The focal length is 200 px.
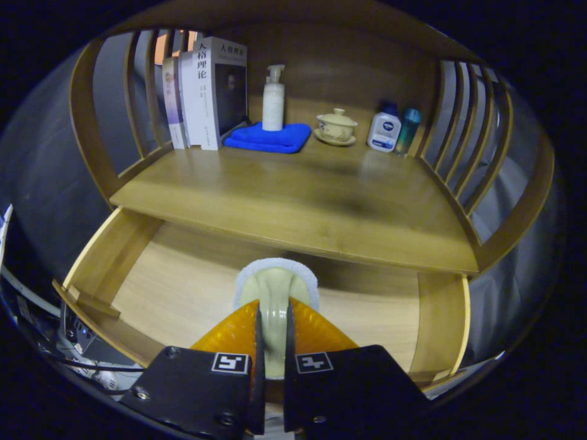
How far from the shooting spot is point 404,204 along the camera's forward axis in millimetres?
248

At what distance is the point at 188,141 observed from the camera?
0.319 metres

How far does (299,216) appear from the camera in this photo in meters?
0.210

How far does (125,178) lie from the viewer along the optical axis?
22.9 cm

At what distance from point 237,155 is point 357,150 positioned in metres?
0.237

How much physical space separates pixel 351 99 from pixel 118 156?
1.529ft

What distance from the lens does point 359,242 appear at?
190 millimetres

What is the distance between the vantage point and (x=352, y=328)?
0.728 feet

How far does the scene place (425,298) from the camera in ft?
0.779

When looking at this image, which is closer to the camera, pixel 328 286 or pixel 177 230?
pixel 328 286

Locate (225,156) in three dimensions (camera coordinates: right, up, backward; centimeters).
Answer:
(-11.0, 12.2, -30.5)

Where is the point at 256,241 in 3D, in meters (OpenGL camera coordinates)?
(-0.035, -0.023, -0.189)

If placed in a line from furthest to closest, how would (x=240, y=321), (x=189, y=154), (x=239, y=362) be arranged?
(x=189, y=154), (x=240, y=321), (x=239, y=362)

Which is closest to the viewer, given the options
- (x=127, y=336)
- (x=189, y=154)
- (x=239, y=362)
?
(x=239, y=362)

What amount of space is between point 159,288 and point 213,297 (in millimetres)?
89

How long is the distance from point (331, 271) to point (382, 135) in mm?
330

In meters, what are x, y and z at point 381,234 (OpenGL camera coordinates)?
(0.096, -0.017, -0.202)

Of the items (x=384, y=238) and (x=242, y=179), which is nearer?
(x=384, y=238)

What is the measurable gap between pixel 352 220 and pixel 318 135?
0.835ft

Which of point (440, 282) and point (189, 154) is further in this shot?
point (189, 154)

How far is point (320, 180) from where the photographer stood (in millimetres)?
269

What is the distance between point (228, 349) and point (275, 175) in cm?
24.1

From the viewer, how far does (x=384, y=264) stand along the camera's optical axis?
0.586 feet
